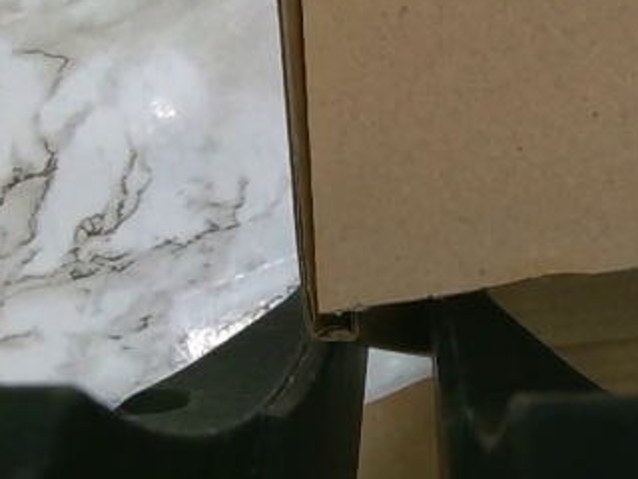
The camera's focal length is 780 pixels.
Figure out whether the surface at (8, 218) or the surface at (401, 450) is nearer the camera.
surface at (401, 450)

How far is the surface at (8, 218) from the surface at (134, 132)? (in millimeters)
41

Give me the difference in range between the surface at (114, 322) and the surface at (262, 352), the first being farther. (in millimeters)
112

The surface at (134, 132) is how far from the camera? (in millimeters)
210

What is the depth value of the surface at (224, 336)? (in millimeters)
196

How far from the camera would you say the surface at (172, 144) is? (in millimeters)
206

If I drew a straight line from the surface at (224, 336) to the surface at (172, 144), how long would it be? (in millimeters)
51

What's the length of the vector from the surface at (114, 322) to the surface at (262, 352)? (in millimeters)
120

